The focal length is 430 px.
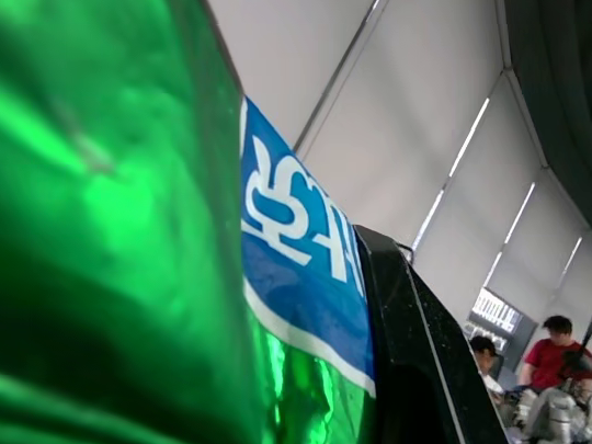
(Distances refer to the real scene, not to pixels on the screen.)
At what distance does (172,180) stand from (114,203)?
11 millimetres

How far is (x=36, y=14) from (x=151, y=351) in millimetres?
50

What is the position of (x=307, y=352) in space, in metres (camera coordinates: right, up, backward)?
(0.002, -0.022, -0.074)

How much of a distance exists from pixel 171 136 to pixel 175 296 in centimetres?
2.6

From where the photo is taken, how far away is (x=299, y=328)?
7.4 centimetres

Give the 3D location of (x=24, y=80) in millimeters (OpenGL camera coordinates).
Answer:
(-36, 19, -58)

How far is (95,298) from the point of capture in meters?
0.060

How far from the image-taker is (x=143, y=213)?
0.066 metres

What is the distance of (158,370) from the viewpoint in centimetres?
6.5

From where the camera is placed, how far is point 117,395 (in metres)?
0.063

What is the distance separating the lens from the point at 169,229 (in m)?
0.068

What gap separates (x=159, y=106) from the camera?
70mm

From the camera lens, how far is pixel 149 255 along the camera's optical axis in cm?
6.5

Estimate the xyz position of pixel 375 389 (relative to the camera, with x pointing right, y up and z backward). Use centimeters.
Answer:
(1.3, -2.7, -7.0)

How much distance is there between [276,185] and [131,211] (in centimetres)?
2.7

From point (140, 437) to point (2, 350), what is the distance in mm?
23

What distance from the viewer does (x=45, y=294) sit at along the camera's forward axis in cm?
5.7
